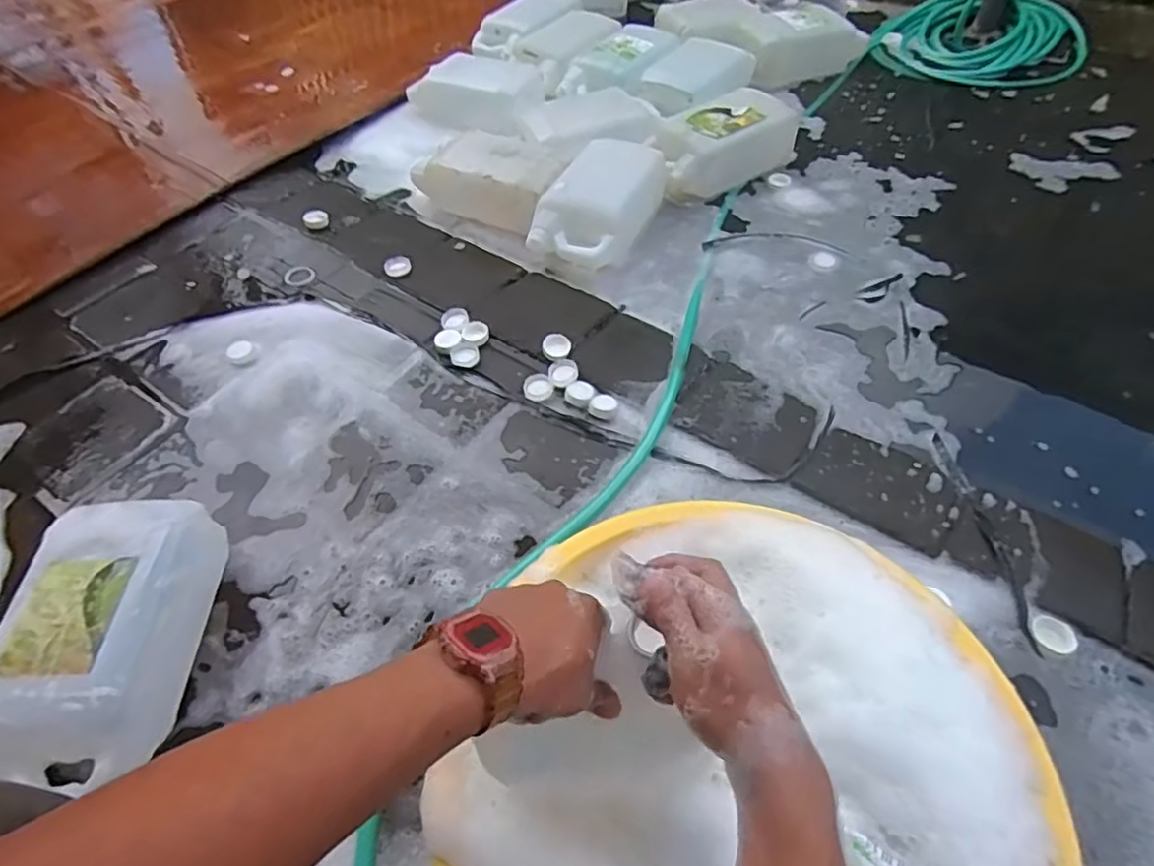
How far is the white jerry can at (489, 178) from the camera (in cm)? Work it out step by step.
Edges: (412, 168), (535, 208)
Real span ~ 27.2 cm
Span in the image = sqrt((535 - 412)**2 + (208 - 168)**2) = 129 px
Focal length ~ 630 px
Depth = focal length * real span / span in the image = 630 * 27.2 / 129 = 132.8 cm
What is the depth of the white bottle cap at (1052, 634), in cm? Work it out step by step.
Edges: (1031, 621), (1078, 647)
Real span ~ 6.3 cm
Span in the image = sqrt((1078 - 1031)**2 + (647 - 621)**2) = 54 px
Depth = focal length * real span / span in the image = 630 * 6.3 / 54 = 73.5 cm
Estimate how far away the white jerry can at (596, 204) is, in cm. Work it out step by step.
Edges: (620, 139), (576, 267)
Real span ~ 27.0 cm
Span in the image = sqrt((620 - 576)**2 + (267 - 139)**2) = 135 px
Depth = focal length * real span / span in the image = 630 * 27.0 / 135 = 126.0 cm
